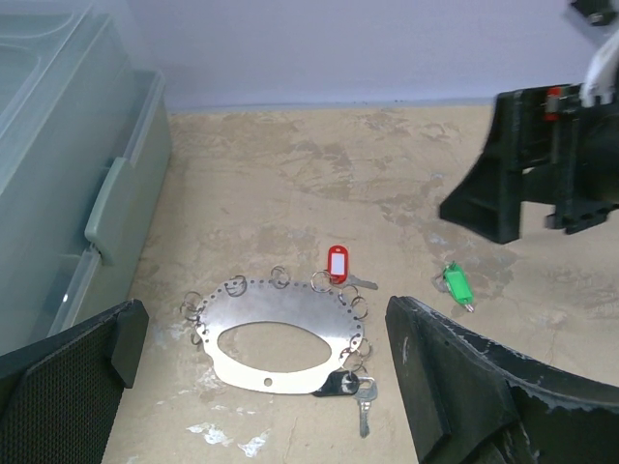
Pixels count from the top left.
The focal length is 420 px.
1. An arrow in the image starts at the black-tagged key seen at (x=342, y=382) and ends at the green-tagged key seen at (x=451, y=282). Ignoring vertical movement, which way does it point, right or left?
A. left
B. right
B
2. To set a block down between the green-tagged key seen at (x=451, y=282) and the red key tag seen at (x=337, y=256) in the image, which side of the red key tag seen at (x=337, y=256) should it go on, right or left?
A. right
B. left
A
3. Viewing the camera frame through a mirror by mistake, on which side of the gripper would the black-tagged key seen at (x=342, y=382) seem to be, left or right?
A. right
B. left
B
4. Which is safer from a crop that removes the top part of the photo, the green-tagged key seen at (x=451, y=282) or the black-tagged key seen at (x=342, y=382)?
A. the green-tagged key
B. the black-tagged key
B
